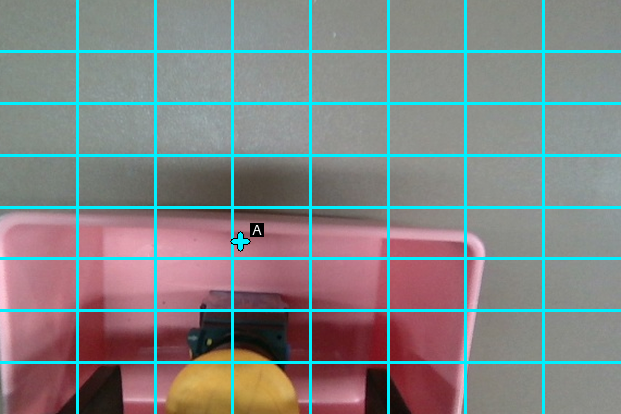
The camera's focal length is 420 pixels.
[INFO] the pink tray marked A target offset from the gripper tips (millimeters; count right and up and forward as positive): [-5, +50, +31]
